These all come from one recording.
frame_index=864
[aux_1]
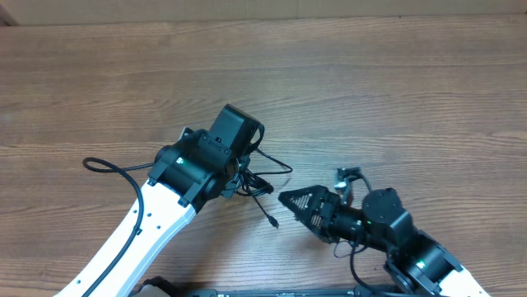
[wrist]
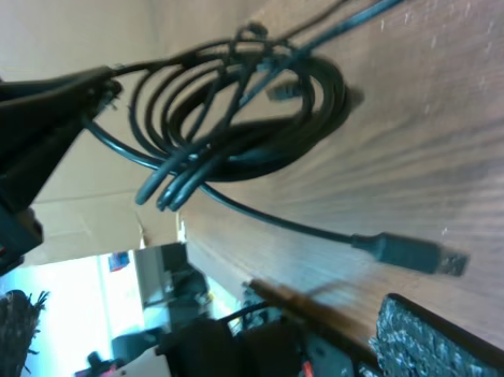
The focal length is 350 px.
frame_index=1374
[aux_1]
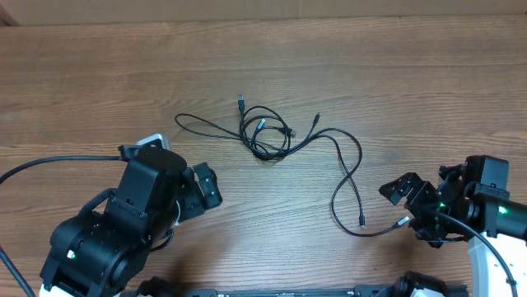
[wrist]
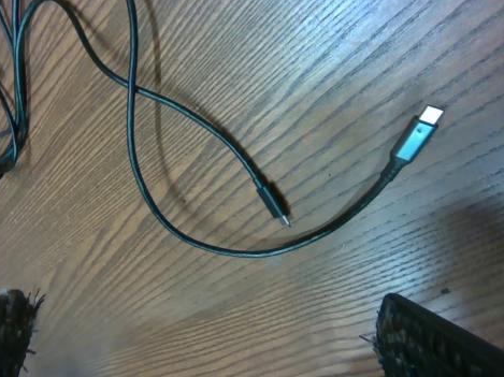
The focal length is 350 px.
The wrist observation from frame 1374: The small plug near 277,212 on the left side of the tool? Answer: no
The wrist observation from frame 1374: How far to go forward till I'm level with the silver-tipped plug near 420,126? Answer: Roughly 8.6 cm ahead of the tips.
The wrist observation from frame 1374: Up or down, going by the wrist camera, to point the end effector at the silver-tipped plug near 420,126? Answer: Shift up, then it points at the silver-tipped plug near 420,126.
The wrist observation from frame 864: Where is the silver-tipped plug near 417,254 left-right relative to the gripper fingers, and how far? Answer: About 15.3 cm right.
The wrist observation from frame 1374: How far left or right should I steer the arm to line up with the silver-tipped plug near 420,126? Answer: 9.7 cm right, approximately.
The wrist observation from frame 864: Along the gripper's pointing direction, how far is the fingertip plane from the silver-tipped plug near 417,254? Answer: 14.1 cm ahead.
